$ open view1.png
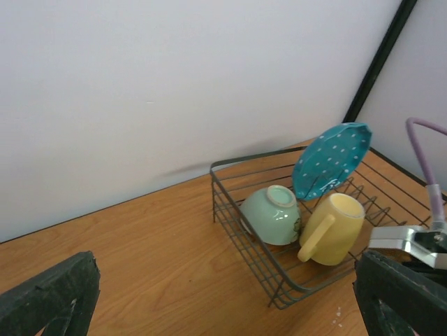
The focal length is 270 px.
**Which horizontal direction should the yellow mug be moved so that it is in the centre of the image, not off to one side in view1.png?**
Left

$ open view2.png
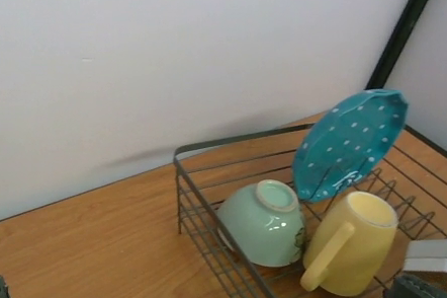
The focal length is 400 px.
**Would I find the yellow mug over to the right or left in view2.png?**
Right

